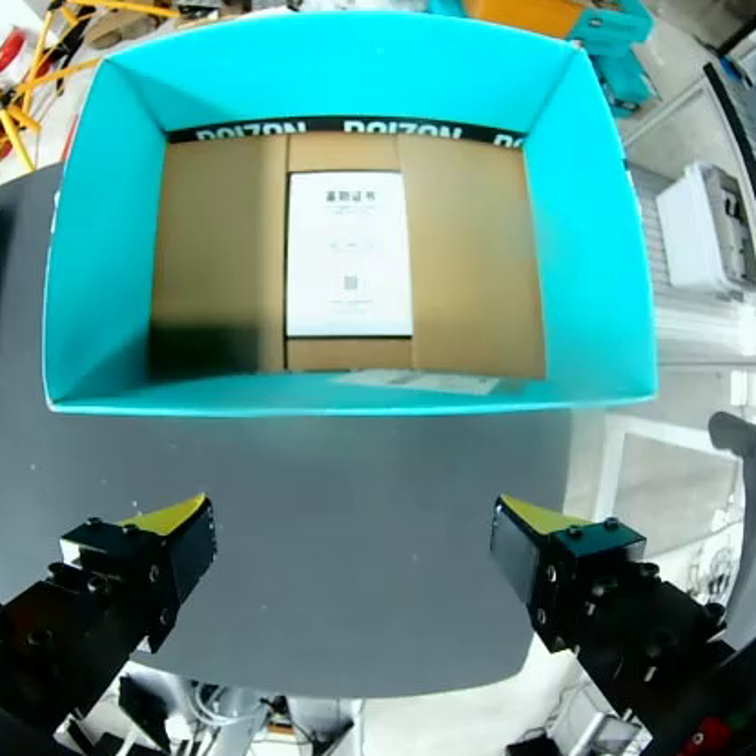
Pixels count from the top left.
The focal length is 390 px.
Not the length, the width: how wide is the white label at <347, 257> in cm? Return JSON.
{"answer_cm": 11.4}
